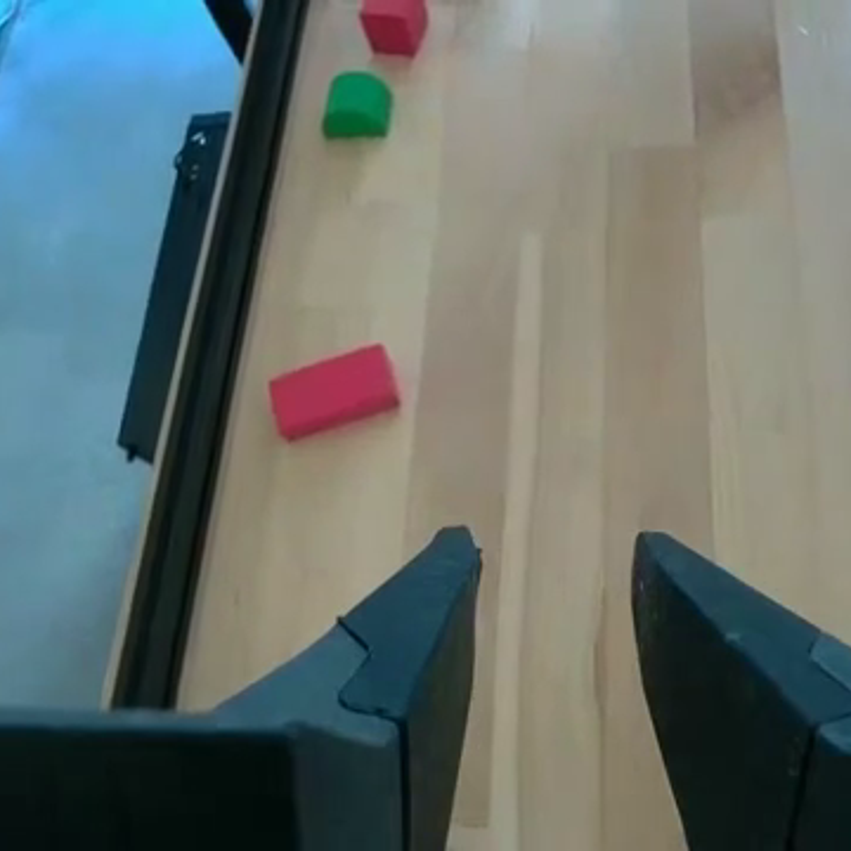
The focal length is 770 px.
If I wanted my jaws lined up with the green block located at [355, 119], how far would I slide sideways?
For the green block located at [355, 119]: 8.8cm left.
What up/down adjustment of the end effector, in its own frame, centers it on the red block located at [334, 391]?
It's 5.3cm down in the gripper's frame.
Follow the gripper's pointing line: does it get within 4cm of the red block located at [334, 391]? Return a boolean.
False
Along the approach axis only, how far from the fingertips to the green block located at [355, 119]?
Around 38.0cm forward.
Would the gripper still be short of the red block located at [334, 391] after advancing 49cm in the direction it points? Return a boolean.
False
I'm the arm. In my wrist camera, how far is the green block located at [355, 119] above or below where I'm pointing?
Roughly 7.7cm up.
